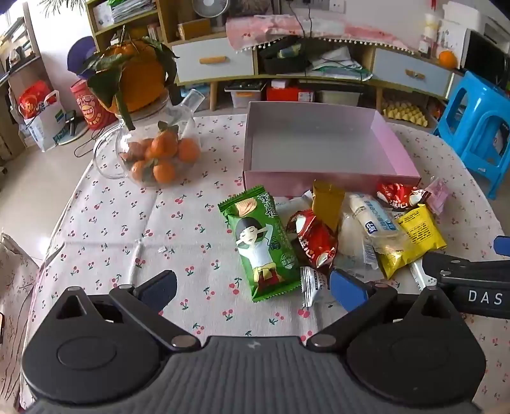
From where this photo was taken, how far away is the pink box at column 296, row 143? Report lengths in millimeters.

385 millimeters

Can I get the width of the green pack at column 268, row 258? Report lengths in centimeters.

4.8 centimeters

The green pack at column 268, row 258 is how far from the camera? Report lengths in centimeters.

21.2 centimeters

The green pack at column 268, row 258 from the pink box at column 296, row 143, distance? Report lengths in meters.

0.244 meters

